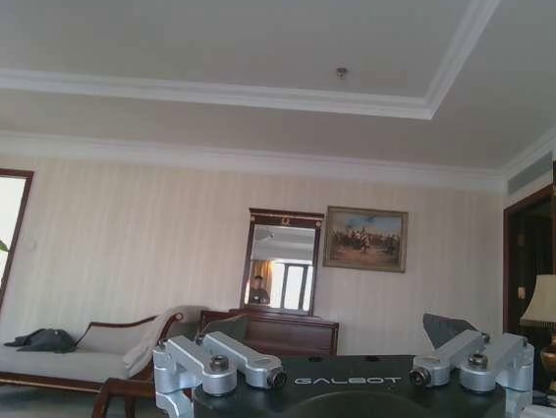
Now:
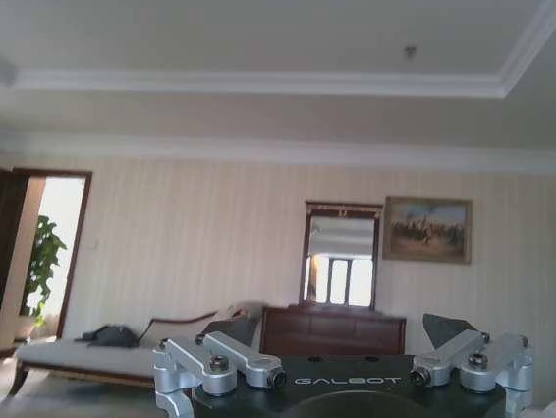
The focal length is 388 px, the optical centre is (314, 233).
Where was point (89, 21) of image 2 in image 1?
[24, 23]
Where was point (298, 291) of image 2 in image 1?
[239, 296]
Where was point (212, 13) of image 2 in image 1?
[149, 25]
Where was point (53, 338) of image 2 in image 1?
out of view
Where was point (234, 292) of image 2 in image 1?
[176, 296]
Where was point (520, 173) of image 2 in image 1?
[452, 188]
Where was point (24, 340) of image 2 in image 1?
out of view
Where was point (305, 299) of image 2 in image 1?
[246, 304]
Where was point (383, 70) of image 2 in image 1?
[319, 87]
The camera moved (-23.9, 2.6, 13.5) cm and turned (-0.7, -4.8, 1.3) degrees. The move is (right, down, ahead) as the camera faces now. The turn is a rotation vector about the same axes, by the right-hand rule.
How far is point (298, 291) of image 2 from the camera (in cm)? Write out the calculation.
Match in image 1: (239, 296)
Lens distortion: small
Corrected for the turn = (239, 296) rotated by (0.7, 4.8, -1.3) degrees = (274, 292)
Shift in x = 274 − 298 = -24 px
Pixels from centre = 274 − 314 = -40 px
Depth = (focal length × move right − pixels from centre × move ahead) / shift = (388 × (-23.9) − (-40) × 13.5) / (-24) = (-9273.2 − (-540)) / (-24) = -8733.2 / (-24) = 363.9 cm
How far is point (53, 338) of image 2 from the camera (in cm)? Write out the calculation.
Match in image 1: out of view, so can't triangulate
Depth by eye ≈ 393.9 cm
